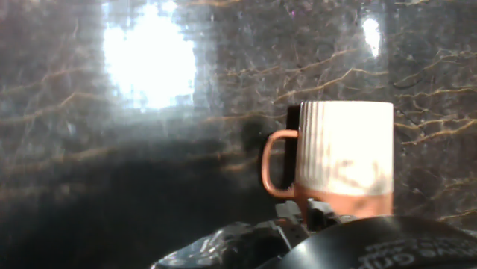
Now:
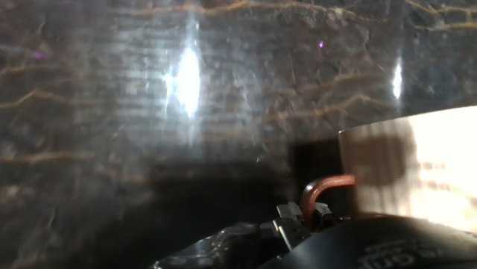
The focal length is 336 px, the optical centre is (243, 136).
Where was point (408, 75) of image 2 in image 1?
[391, 46]
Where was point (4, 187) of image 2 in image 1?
[55, 183]
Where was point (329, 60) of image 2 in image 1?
[326, 40]
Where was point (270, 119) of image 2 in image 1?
[281, 97]
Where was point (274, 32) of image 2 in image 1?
[278, 18]
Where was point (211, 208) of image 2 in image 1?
[237, 178]
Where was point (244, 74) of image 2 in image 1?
[255, 59]
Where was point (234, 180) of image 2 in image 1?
[255, 153]
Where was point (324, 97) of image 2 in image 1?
[324, 73]
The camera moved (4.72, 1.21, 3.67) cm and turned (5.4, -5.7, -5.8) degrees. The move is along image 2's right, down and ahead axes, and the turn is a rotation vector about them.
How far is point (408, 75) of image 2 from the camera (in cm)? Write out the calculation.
In image 1: (391, 46)
Lens distortion: small
With the camera's turn undone = (391, 46) rotated by (-5.4, 5.7, 5.8) degrees = (437, 93)
Parallax in x = 437 − 408 = 29 px
Pixels from centre = 437 − 243 = 194 px
Depth = (focal length × move right − pixels from centre × move ahead) ÷ parallax = (336 × 4.72 − 194 × 3.67) ÷ 29 = (1585.92 − 711.98) ÷ 29 = 873.94 ÷ 29 = 30.1 cm
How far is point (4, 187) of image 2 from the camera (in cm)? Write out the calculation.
In image 1: (55, 183)
Lens distortion: small
With the camera's turn undone = (55, 183) rotated by (-5.4, 5.7, 5.8) degrees = (89, 196)
Parallax in x = 89 − 4 = 85 px
Pixels from centre = 89 − 243 = -154 px
Depth = (focal length × move right − pixels from centre × move ahead) ÷ parallax = (336 × 4.72 − (-154) × 3.67) ÷ 85 = (1585.92 − (-565.18)) ÷ 85 = 2151.1 ÷ 85 = 25.3 cm
